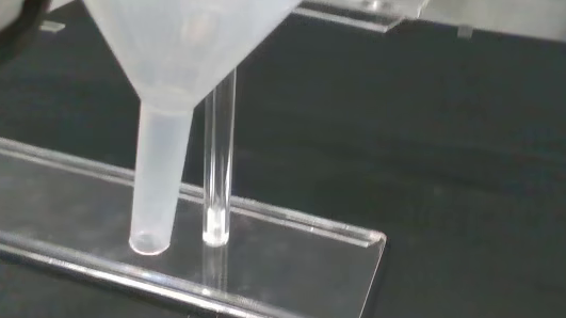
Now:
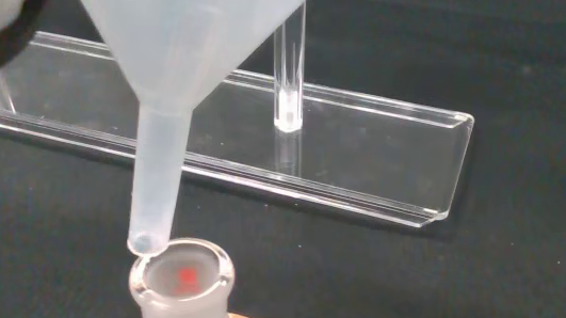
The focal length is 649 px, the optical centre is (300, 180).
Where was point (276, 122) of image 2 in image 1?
[204, 235]
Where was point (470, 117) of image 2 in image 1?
[383, 237]
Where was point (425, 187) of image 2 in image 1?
[338, 304]
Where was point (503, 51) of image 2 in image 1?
[419, 172]
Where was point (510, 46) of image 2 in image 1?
[425, 168]
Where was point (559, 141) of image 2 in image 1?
[461, 262]
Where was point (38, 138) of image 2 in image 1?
out of view
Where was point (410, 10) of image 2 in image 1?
[339, 128]
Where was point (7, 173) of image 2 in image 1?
out of view
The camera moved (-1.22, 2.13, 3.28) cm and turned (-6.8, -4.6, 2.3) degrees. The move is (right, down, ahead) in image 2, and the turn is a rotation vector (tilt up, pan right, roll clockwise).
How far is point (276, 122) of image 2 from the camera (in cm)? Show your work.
Same point in image 1: (204, 235)
Lens distortion: small
With the camera's turn undone = (204, 235) rotated by (6.8, 4.6, -2.3) degrees = (258, 160)
Shift in y = 160 - 122 = 38 px
Pixels from centre = 160 - 180 = -20 px
Depth = (focal length · move down - pixels from centre · move ahead) / shift = (649 · 2.13 - (-20) · 3.28) / 38 = (1382.37 - (-65.6)) / 38 = 1447.97 / 38 = 38.1 cm
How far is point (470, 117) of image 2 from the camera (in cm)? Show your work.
Same point in image 1: (383, 237)
Lens distortion: small
With the camera's turn undone = (383, 237) rotated by (6.8, 4.6, -2.3) degrees = (437, 156)
Shift in y = 156 - 117 = 39 px
Pixels from centre = 156 - 180 = -24 px
Depth = (focal length · move down - pixels from centre · move ahead) / shift = (649 · 2.13 - (-24) · 3.28) / 39 = (1382.37 - (-78.72)) / 39 = 1461.09 / 39 = 37.5 cm
